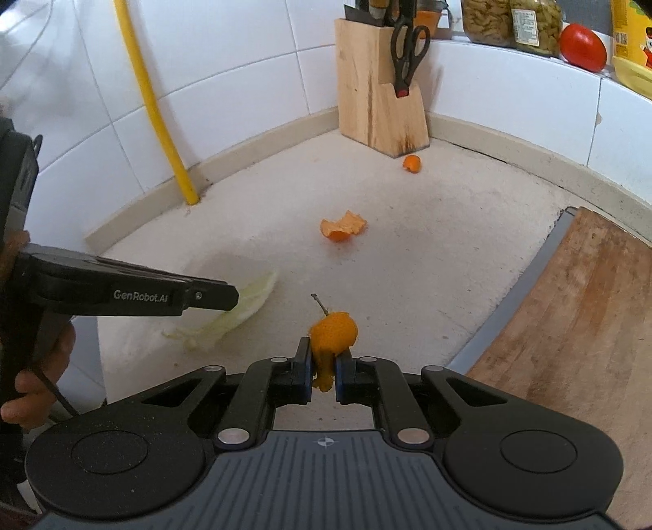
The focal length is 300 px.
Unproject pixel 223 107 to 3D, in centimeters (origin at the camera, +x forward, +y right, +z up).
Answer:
(41.2, -16.1, 27.4)

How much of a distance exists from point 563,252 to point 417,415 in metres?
0.24

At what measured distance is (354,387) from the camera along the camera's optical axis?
9.0 centimetres

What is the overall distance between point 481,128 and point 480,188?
0.13 metres

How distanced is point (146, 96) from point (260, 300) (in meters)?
0.34

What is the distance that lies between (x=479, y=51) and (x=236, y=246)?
424 mm

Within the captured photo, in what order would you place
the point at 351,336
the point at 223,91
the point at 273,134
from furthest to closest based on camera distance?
the point at 273,134, the point at 223,91, the point at 351,336

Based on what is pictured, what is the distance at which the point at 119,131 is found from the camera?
1.087 feet

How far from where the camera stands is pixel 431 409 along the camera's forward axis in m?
0.08

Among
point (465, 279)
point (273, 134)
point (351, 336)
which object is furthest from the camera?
point (273, 134)

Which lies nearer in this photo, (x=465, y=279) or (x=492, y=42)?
(x=465, y=279)

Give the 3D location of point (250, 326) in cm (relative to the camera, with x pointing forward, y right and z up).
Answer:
(24.7, -6.2, -4.0)

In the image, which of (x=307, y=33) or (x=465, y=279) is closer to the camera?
(x=465, y=279)

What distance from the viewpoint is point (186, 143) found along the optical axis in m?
0.41

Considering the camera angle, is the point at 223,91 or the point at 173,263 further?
the point at 223,91

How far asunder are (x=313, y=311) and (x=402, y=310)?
0.07 m

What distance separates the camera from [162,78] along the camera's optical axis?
1.072 feet

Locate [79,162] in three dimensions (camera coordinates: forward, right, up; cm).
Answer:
(31.2, -35.9, 16.9)

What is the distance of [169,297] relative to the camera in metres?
0.14

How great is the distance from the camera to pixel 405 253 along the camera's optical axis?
273mm

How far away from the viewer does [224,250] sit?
0.33 m

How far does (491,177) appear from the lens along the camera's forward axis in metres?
0.34
